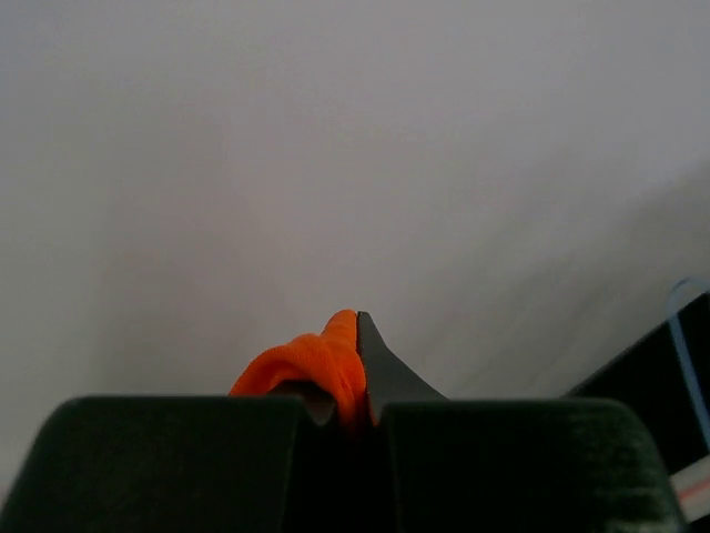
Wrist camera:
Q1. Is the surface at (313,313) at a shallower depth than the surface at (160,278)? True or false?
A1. False

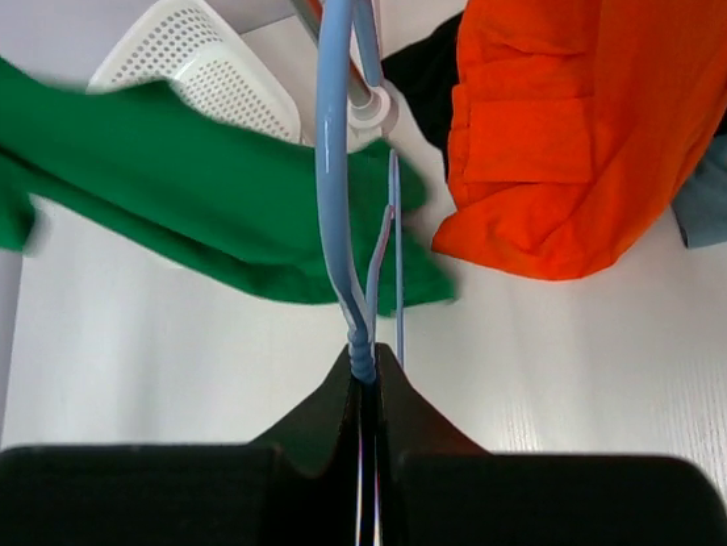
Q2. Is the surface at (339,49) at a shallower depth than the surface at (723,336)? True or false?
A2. True

